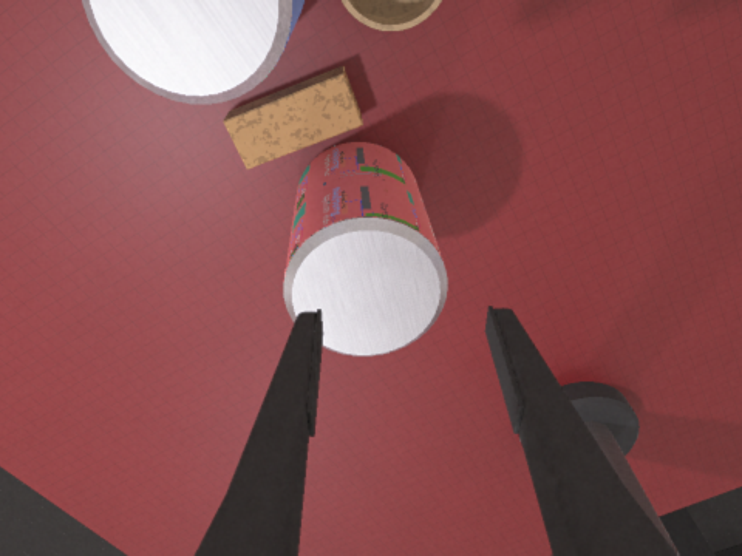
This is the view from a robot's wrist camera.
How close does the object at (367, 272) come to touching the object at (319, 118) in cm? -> 1.0
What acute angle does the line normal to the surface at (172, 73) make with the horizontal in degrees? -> 90
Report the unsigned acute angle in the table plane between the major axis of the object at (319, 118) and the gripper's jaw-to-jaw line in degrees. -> 19
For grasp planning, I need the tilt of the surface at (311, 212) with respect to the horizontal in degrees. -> 90
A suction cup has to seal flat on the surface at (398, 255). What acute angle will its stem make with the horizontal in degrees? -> 90
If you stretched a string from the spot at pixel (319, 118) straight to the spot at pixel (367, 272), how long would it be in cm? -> 10.0
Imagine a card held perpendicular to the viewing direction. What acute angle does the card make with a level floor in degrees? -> 31
